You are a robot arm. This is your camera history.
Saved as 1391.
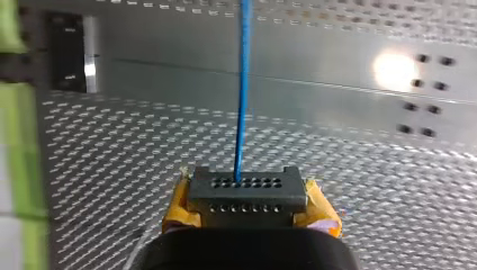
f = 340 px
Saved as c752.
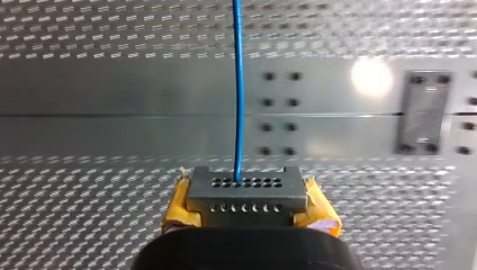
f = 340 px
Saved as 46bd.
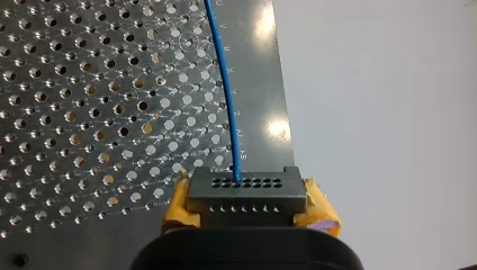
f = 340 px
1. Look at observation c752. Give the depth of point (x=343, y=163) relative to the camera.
That's 42.1 cm.
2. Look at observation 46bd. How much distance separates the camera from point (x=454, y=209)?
That's 40.2 cm.
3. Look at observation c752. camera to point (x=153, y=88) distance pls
Depth: 40.2 cm.
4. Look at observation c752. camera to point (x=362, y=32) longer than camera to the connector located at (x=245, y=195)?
Yep.
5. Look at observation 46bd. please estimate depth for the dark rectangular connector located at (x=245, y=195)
The depth is 11.6 cm.
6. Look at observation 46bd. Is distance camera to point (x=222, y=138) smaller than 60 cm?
Yep.
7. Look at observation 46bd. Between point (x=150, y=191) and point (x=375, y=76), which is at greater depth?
Point (x=375, y=76) is more distant.
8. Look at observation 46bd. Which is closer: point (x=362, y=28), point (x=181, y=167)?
Point (x=181, y=167) is the nearer one.
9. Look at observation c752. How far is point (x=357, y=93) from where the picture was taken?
39.9 cm or so.
